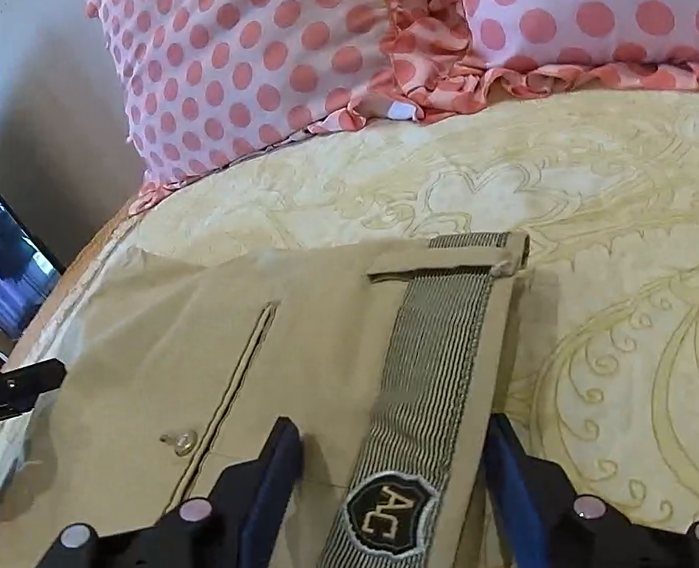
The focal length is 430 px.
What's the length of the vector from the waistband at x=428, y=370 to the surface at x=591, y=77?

26.8 centimetres.

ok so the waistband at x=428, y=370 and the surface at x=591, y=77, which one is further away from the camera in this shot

The surface at x=591, y=77.

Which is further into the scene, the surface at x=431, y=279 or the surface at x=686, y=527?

The surface at x=431, y=279.

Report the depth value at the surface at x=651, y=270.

13.0 centimetres.

